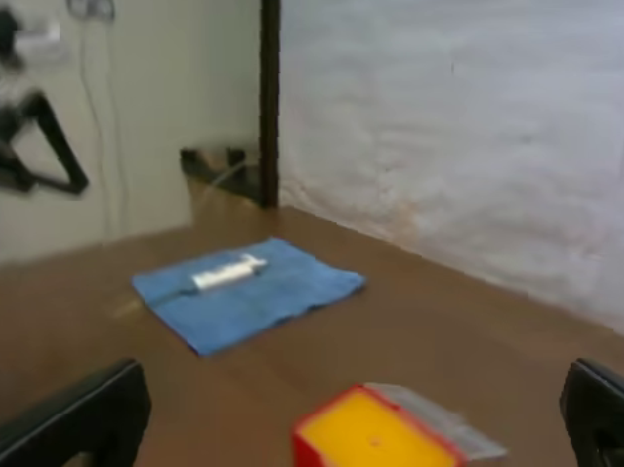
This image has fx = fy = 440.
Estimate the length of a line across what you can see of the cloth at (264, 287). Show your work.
Actual size ≈ 30.1 cm
Opposite edges: (161, 318), (332, 268)
Apparent size = √((332 - 161)² + (318 - 268)²) = 178 px
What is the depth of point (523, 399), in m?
0.49
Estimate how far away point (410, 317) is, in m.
0.66
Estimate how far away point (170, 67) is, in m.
1.82
